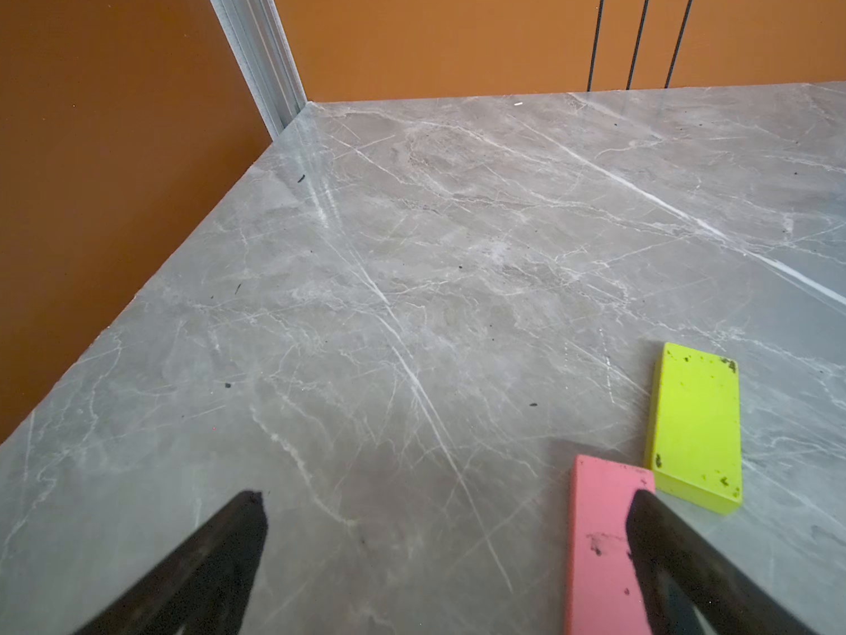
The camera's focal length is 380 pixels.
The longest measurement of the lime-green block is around 6 centimeters.
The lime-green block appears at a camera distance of 15 centimeters.
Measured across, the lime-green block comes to 4 centimeters.
